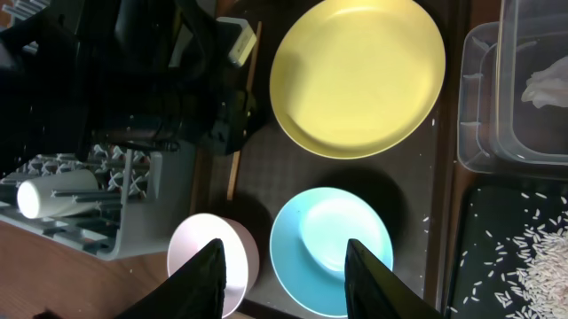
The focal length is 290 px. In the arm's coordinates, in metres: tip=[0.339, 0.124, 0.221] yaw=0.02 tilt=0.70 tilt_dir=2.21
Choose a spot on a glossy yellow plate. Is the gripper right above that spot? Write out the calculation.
Glossy yellow plate: pixel (359, 65)
Going straight down, the gripper lands at: (376, 218)
Gap right in the picture ~ -0.014 m
Gap up in the picture ~ 0.164 m
Picture right, in the arm's axes = (cos(yaw), sin(yaw)) = (cos(0.02), sin(0.02)) = (1.000, 0.020)
Picture up, in the arm's axes = (-sin(yaw), cos(yaw)) = (-0.020, 1.000)
Move = gap right * picture right + gap up * picture up = -0.014 * (1.000, 0.020) + 0.164 * (-0.020, 1.000) = (-0.017, 0.164) m
Goal = tip + move = (0.339, 0.124) + (-0.017, 0.164) = (0.322, 0.288) m
Length of the move = sqrt((-0.017)**2 + 0.164**2) = 0.165 m
Lined up (within 0.02 m)? 0.165 >= 0.02, so no
